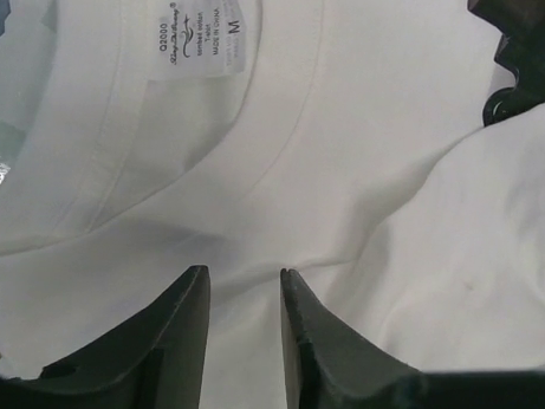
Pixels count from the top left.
Which one's further back, the small printed label @ (x=200, y=34) or pixel (x=369, y=361)? Reply in plain English. -> The small printed label @ (x=200, y=34) sits farther back.
Which lies at a shorter distance from the camera: pixel (x=524, y=173) or pixel (x=447, y=381)? Reply in plain English. -> Looks like pixel (x=447, y=381).
What distance is pixel (x=127, y=182) from the camera at in cm? Roughly is fine. Reply in plain English. -> 16 cm from the camera.
How do pixel (x=365, y=354) and pixel (x=45, y=358) compare, which is closer to the camera? Reply in plain English. -> Pixel (x=365, y=354), by the look of it.
What depth does the camera see pixel (x=80, y=320) at in cm? Roughly is fine. Reply in plain English. -> It's about 17 cm away.
How distant is pixel (x=447, y=381) from the small printed label @ (x=200, y=34) in cm? Roughly is fine. Reply in plain English. -> It comes to 14 cm.
Pixel (x=524, y=173) and pixel (x=80, y=320): distance in cm? Roughly is fine. Reply in plain English. -> Approximately 20 cm.
